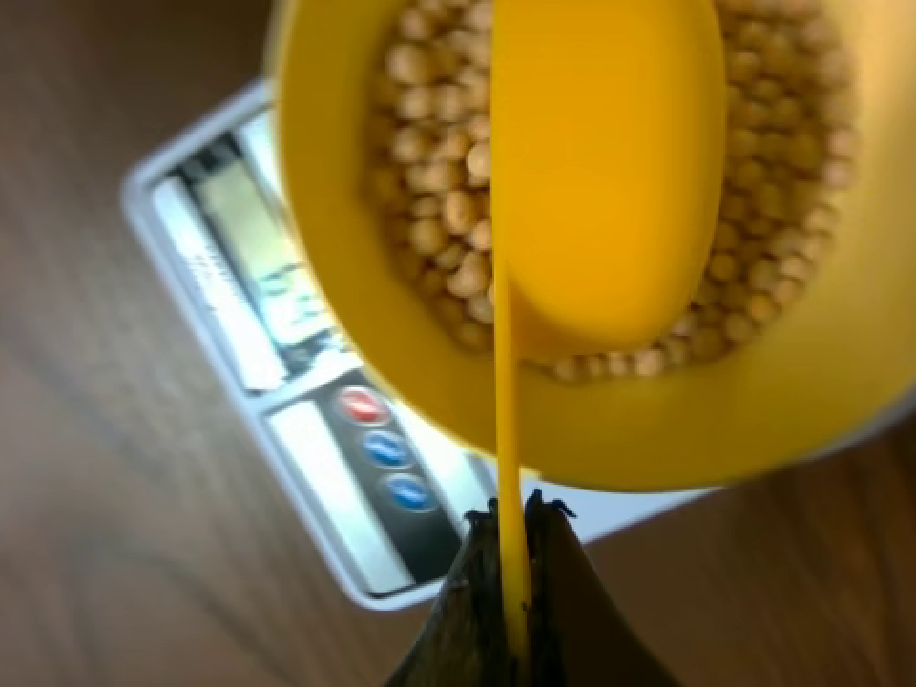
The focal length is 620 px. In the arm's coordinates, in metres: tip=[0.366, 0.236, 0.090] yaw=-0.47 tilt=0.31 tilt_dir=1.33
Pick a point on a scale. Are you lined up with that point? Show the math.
Scale: at (382, 483)
Spot straight below the gripper: (525, 412)
Gap right in the picture ≈ -0.041 m
Gap up in the picture ≈ -0.019 m
Picture right, in the arm's axes = (cos(yaw), sin(yaw)) = (cos(-0.47), sin(-0.47)) = (0.892, -0.453)
Picture up, in the arm's axes = (-sin(yaw), cos(yaw)) = (0.453, 0.892)
Move = gap right · picture right + gap up · picture up = -0.041 · (0.892, -0.453) + (-0.019) · (0.453, 0.892) = (-0.045, 0.002) m
Goal = tip + move = (0.366, 0.236) + (-0.045, 0.002) = (0.321, 0.238) m
Length of the move = √((-0.045)² + 0.002²) = 0.045 m
Lined up (within 0.02 m)? 0.045 ≥ 0.02, so no
